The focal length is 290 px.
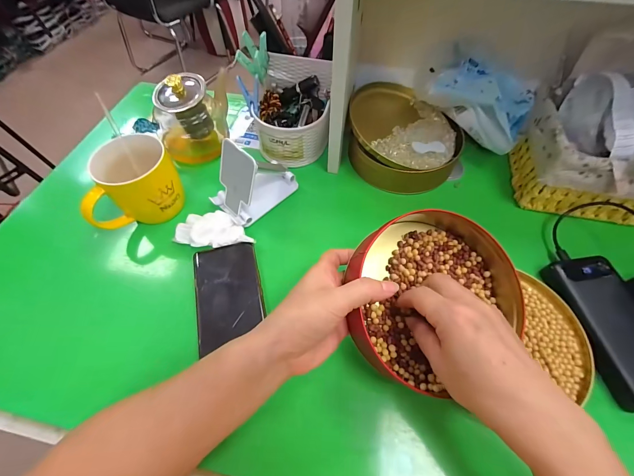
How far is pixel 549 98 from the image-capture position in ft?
1.277

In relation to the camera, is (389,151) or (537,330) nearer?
(537,330)

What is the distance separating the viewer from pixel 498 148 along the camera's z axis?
16.43 inches

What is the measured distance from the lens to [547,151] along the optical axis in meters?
0.369

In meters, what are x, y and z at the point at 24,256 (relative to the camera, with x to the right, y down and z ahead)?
(-0.399, 0.025, 0.390)

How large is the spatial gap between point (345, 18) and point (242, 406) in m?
0.359

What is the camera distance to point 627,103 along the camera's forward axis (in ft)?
1.096

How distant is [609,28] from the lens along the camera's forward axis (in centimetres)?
33.8

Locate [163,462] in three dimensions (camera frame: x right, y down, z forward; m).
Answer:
(-0.118, 0.171, 0.219)

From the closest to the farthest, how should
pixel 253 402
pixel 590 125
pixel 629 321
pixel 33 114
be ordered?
1. pixel 253 402
2. pixel 629 321
3. pixel 590 125
4. pixel 33 114

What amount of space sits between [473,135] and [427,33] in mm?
157

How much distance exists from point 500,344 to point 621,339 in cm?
21.2

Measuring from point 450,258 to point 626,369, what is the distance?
195mm

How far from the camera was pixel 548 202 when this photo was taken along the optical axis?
0.395m

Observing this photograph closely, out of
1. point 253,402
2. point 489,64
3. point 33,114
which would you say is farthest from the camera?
point 33,114

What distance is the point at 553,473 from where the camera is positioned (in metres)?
0.169

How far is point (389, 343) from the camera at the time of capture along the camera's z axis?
274 mm

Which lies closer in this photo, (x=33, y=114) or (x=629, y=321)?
(x=629, y=321)

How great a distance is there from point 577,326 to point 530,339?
0.053 meters

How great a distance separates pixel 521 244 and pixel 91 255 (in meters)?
0.649

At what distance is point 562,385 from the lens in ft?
0.967

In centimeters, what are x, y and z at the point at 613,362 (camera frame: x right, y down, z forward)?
(29.9, 12.6, 29.5)
